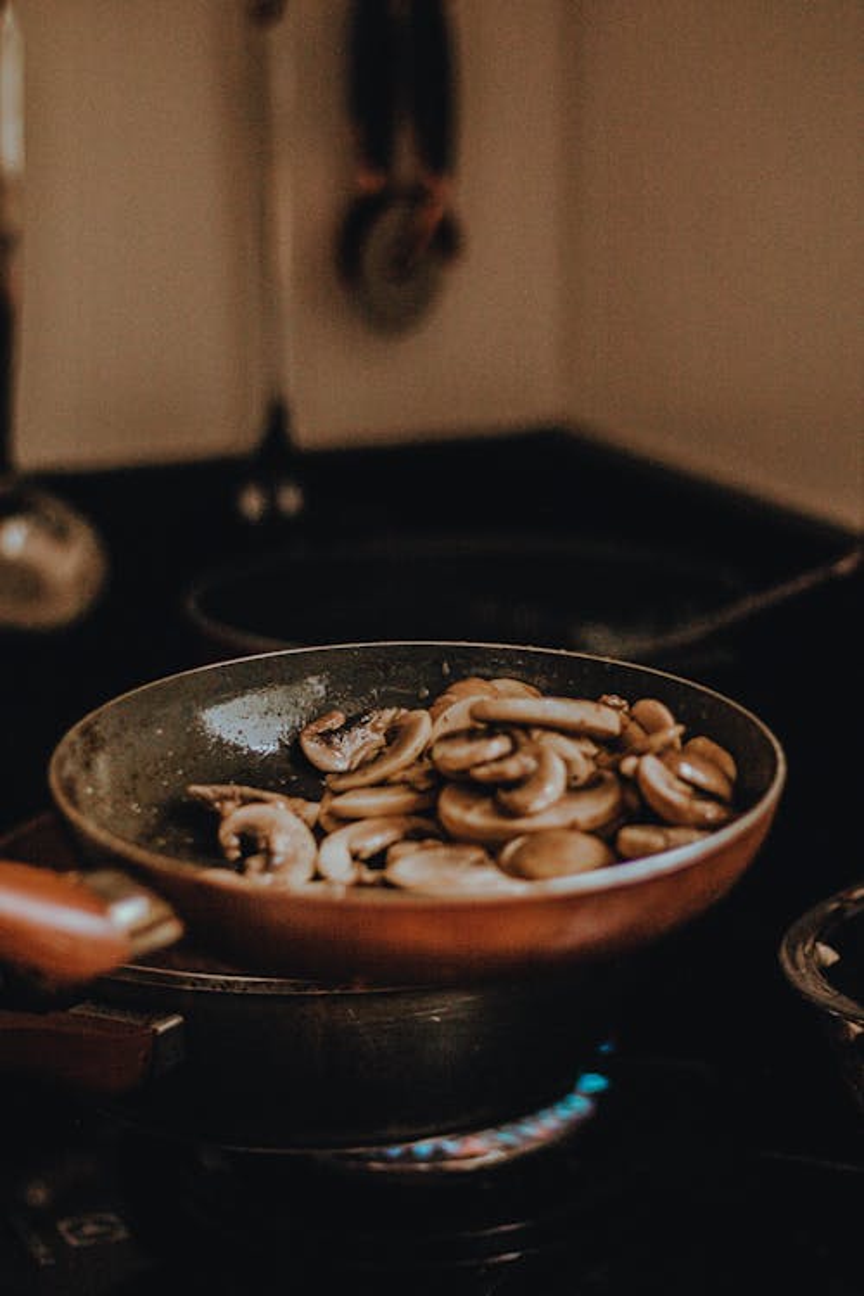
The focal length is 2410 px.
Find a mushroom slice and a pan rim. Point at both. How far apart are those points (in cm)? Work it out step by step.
Mushroom slice: at (505, 826), depth ≈ 72.4 cm
Pan rim: at (410, 899), depth ≈ 66.5 cm
Offset across the image ≈ 3.2 cm
Depth offset = 72.4 - 66.5 = 5.9 cm
Distance = √(offset across the image² + depth offset²) = √(3.2² + 5.9²) = 6.7 cm
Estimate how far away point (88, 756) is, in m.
0.774
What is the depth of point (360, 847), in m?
0.750
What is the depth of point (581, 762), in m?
0.756
